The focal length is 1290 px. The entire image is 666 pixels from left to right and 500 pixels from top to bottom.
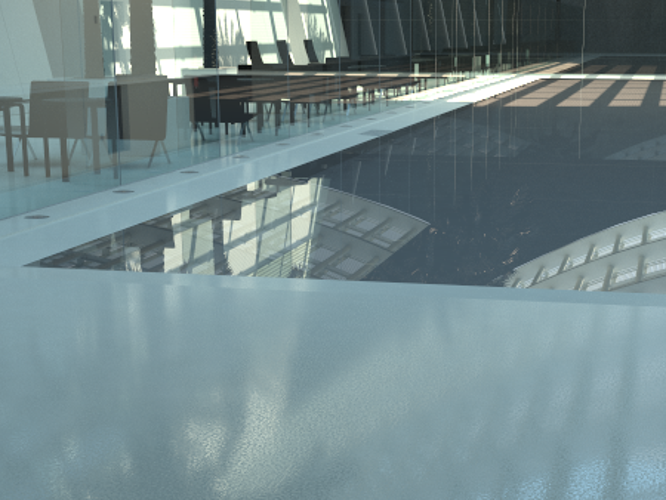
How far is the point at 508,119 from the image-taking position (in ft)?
73.8

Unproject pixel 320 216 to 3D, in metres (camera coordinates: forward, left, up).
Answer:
(10.75, 0.10, 0.27)

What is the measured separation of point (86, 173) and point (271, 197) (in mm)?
1663

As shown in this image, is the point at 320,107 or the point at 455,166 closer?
the point at 455,166

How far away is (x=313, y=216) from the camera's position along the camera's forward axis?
1075 cm

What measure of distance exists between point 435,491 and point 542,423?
869 mm

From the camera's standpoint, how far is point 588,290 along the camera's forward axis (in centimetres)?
762

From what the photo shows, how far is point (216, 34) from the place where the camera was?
15.0 metres

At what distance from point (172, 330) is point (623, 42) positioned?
125ft

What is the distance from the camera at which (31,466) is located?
4442 mm

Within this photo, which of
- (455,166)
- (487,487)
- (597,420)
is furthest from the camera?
(455,166)

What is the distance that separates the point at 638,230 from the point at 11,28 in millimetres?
5140

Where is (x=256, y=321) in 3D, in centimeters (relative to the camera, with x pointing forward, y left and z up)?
(666, 39, -37)

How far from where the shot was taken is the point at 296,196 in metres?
12.1

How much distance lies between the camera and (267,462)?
4456 millimetres

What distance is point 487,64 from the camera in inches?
1442

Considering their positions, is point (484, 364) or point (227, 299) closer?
point (484, 364)

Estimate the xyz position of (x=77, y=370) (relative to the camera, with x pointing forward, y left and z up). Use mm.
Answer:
(5719, 1121, -535)

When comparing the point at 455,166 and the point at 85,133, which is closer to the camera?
the point at 85,133

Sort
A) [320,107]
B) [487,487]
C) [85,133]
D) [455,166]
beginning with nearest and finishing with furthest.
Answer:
[487,487] → [85,133] → [455,166] → [320,107]

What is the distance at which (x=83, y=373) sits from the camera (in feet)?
18.6

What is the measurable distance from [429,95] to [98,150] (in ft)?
55.2

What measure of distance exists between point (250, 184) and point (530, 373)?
7.72 metres
